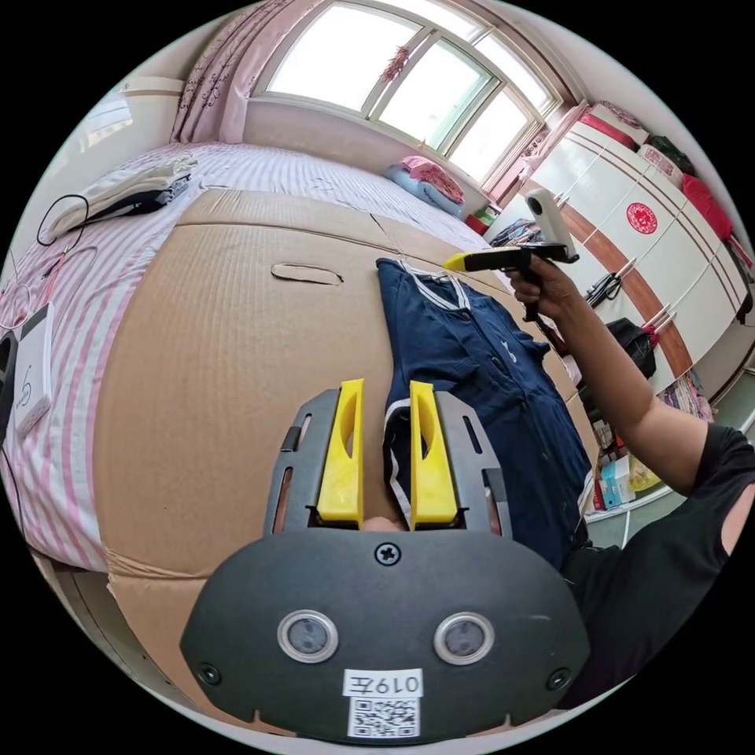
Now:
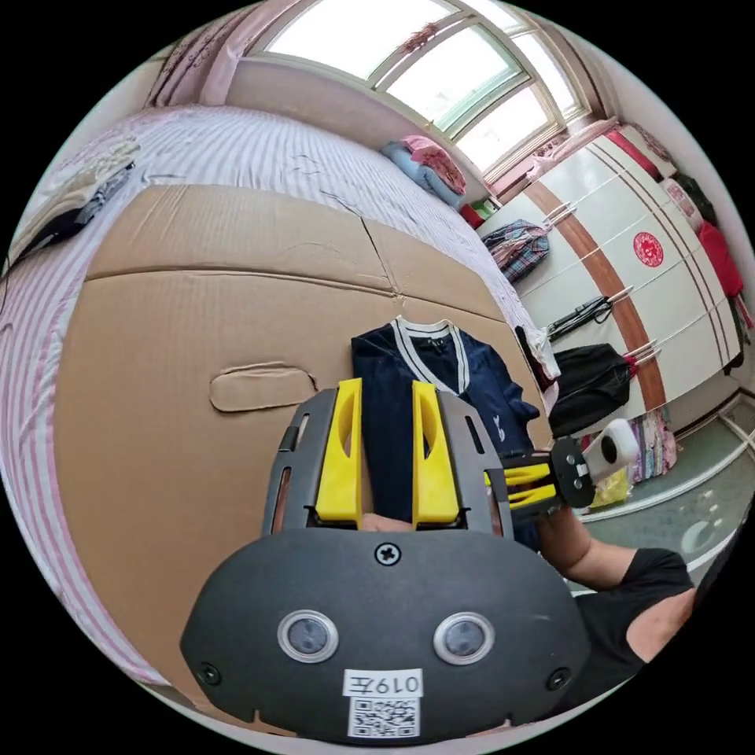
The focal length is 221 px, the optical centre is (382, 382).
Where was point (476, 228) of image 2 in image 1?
[482, 234]
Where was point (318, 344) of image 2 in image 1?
[343, 263]
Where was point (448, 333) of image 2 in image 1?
[448, 279]
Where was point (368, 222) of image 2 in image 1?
[376, 216]
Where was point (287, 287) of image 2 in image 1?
[321, 238]
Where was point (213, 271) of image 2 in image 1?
[271, 227]
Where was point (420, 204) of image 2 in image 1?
[422, 211]
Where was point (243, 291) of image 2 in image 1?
[292, 236]
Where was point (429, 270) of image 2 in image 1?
[430, 247]
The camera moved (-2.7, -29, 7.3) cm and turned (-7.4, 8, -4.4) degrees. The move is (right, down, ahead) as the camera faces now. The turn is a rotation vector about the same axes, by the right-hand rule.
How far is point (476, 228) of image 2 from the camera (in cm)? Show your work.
In image 1: (482, 234)
Lens distortion: too large to triangulate
Estimated depth ≈ 276.3 cm
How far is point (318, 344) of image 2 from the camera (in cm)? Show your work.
In image 1: (343, 263)
Lens distortion: too large to triangulate
Estimated depth ≈ 35.4 cm
